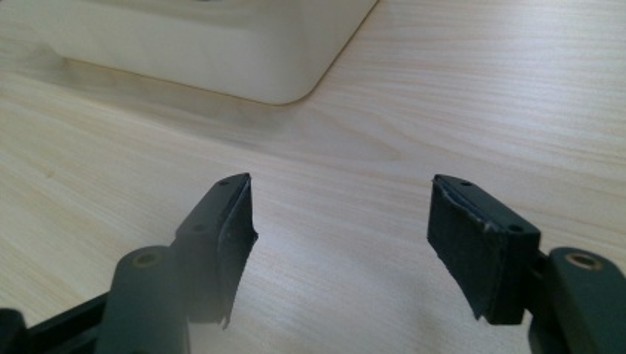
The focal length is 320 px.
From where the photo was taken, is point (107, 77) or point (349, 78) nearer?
point (349, 78)

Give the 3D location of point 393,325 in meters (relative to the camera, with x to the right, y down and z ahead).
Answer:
(0.031, 0.057, 0.122)

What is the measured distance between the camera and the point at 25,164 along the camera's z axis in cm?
22.0

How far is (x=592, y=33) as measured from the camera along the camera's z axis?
0.686 feet

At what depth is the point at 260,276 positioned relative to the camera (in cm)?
14.2

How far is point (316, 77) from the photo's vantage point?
0.210 metres

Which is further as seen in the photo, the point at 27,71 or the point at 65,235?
the point at 27,71

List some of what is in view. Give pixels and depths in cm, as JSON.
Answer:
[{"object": "box", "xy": [244, 50], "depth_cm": 17.8}]

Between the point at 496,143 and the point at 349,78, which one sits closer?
the point at 496,143

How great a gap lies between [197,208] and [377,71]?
17.8cm

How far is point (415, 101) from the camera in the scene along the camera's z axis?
0.197m

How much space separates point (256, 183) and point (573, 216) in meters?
0.149

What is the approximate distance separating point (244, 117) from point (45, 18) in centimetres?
18.8

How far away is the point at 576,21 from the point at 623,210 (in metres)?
0.155

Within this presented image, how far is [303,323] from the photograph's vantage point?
0.127 meters

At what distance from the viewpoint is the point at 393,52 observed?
0.232 m

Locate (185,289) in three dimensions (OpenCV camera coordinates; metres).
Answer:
(-0.028, 0.025, 0.071)

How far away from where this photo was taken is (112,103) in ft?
0.812
